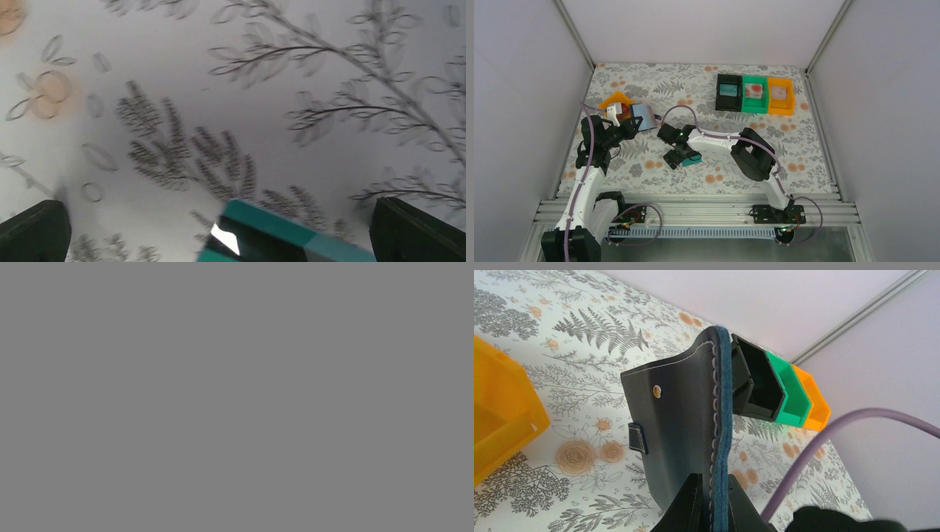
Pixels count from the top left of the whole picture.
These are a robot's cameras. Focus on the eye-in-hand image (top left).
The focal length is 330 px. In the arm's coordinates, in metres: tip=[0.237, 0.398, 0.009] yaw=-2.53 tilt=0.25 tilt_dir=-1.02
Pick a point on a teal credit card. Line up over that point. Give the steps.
Teal credit card: at (273, 254)
Where the gripper would land: (222, 216)
Offset right in the picture ≈ 0.015 m
Offset up in the picture ≈ -0.013 m
Picture right, in the arm's axes = (cos(yaw), sin(yaw)) = (cos(-2.53), sin(-2.53)) = (-0.819, -0.574)
Picture up, in the arm's axes = (-sin(yaw), cos(yaw)) = (0.574, -0.819)
Move = offset right × picture right + offset up × picture up = 0.015 × (-0.819, -0.574) + (-0.013) × (0.574, -0.819) = (-0.020, 0.002) m
Target = tip + move = (0.237, 0.398) + (-0.020, 0.002) = (0.217, 0.400) m
Distance to move = √((-0.020)² + 0.002²) = 0.02010 m
Lined up before the move (within 0.02 m)? 0.02010 ≥ 0.02, so no
